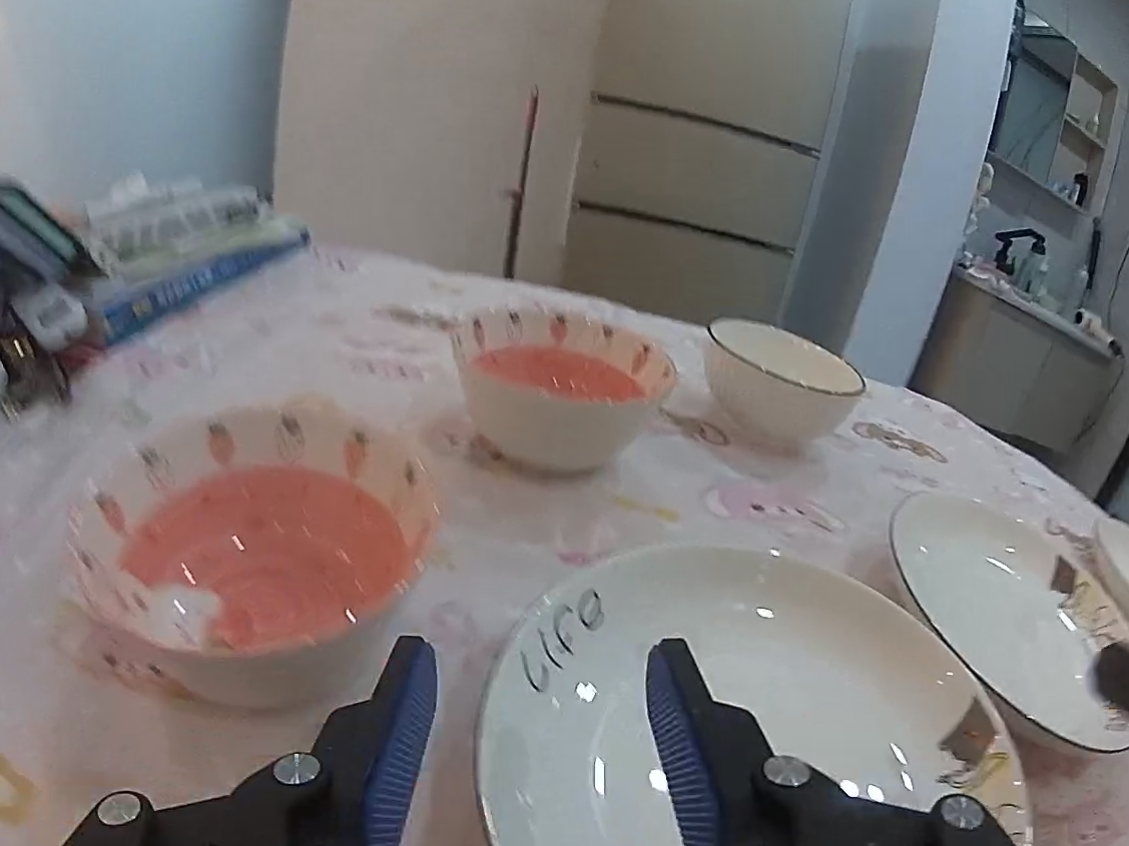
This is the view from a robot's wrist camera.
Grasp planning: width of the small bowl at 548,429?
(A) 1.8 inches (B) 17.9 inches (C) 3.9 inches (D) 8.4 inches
(C) 3.9 inches
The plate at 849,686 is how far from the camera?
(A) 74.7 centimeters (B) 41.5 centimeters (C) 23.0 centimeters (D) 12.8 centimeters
(C) 23.0 centimeters
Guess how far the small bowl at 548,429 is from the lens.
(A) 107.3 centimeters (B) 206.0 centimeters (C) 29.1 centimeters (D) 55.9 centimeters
(C) 29.1 centimeters
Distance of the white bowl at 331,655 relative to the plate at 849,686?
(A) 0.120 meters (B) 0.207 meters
(B) 0.207 meters
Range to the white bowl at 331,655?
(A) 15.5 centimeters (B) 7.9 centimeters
(A) 15.5 centimeters
